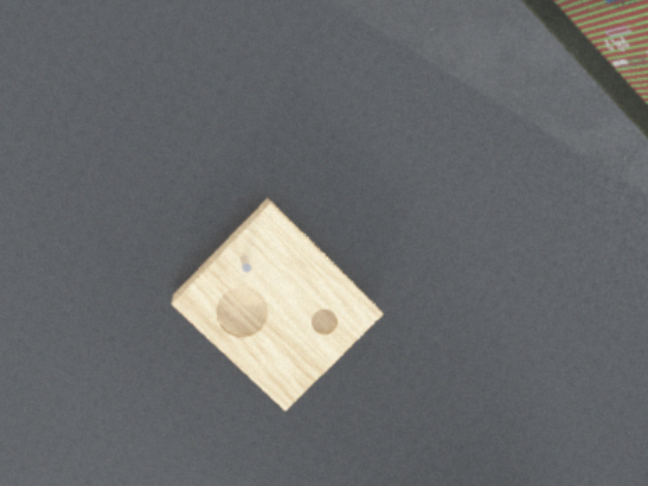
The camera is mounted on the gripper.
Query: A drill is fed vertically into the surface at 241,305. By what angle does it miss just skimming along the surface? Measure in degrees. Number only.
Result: 90
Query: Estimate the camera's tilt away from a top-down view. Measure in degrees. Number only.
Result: 10
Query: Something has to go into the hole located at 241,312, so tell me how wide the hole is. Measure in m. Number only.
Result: 0.03
